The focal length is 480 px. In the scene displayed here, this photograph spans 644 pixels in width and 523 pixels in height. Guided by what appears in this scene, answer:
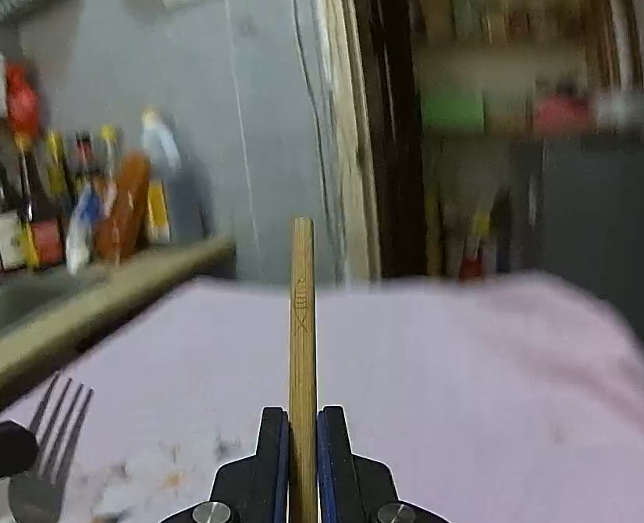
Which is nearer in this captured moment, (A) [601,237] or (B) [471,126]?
(A) [601,237]

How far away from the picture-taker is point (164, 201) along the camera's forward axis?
795 millimetres

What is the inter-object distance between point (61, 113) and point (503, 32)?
5.565 ft

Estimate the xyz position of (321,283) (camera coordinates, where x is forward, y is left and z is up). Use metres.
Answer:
(0.865, 0.001, -0.040)

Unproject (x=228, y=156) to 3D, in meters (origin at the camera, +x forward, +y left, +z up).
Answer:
(0.848, 0.168, 0.192)

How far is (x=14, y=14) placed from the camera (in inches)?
32.81

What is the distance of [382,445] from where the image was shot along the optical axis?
0.273 metres

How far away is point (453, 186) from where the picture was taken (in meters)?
2.025

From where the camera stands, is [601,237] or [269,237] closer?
[269,237]

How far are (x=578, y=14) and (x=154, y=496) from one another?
2.185 meters

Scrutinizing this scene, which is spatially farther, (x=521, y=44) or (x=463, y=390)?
(x=521, y=44)

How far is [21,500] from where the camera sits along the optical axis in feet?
0.747

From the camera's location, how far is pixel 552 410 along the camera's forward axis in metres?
0.272

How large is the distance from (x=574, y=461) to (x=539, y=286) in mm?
207

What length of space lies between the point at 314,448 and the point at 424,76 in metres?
2.054

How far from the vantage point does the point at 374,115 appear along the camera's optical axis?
860 mm

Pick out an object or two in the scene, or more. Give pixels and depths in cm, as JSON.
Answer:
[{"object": "bamboo chopstick", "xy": [303, 369], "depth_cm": 13.6}, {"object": "pink blanket", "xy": [494, 401], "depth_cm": 29.7}]

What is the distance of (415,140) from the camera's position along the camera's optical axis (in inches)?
64.88
